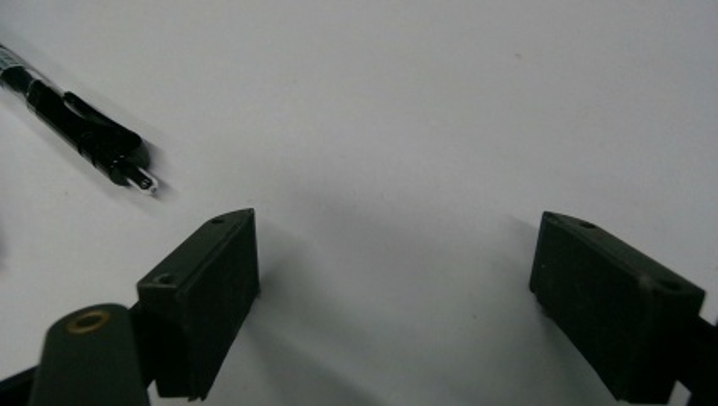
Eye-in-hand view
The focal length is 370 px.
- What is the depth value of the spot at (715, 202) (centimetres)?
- 11.5 cm.
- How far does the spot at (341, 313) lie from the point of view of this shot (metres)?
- The spot at (341, 313) sits about 0.098 m away.
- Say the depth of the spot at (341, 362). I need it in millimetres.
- 92 mm, roughly.
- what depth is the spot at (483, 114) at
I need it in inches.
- Its depth is about 5.2 in.
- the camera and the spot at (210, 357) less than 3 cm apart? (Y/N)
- N
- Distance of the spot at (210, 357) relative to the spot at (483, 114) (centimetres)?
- 11.5 cm
